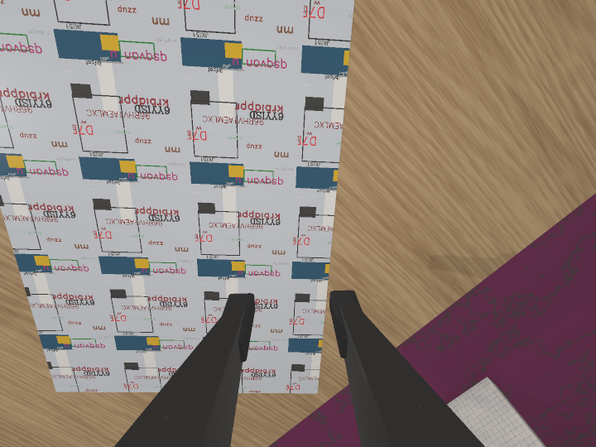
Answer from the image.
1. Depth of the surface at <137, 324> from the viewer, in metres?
0.204 m
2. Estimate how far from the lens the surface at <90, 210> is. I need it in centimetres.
17.6 cm
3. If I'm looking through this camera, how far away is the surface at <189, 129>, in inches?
6.4 in
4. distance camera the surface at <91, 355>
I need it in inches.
8.3 in
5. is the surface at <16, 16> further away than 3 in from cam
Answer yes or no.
yes
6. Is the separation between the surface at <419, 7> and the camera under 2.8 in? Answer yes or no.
no
